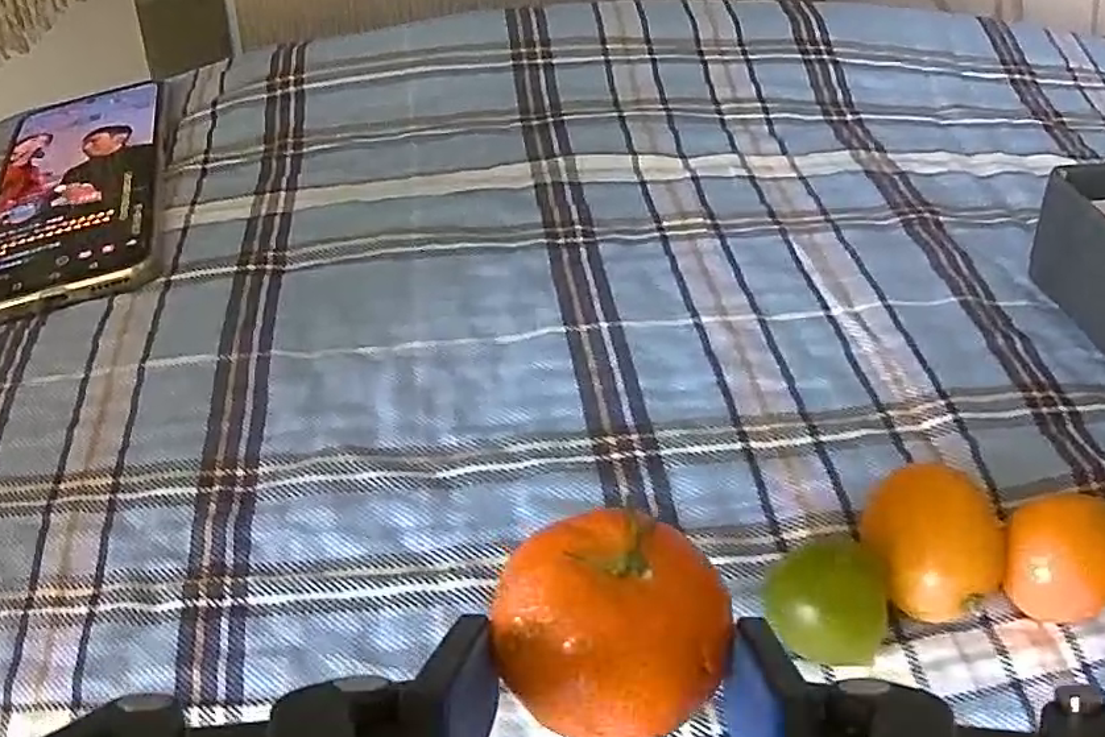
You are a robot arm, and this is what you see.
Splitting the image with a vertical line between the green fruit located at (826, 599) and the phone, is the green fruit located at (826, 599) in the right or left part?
right
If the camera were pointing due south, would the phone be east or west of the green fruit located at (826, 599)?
east
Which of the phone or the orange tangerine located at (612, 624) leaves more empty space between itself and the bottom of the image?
the phone
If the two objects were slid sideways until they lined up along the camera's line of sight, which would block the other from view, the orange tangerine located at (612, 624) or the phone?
the orange tangerine
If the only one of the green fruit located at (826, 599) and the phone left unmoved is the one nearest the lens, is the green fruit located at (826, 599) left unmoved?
yes
